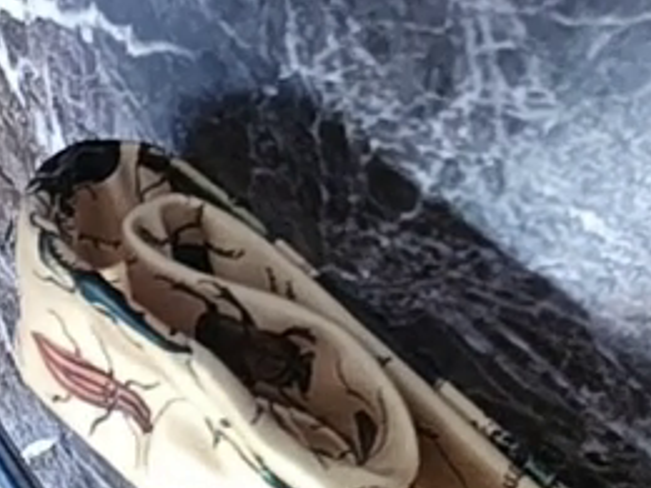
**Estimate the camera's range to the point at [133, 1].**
13.4 centimeters

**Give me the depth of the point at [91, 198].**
12.5 centimeters

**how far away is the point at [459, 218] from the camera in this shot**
9.6 centimeters

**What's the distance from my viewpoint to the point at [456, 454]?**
10.0 centimeters

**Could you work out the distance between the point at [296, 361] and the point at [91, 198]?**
4.2 centimeters

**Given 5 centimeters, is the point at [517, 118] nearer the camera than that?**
no

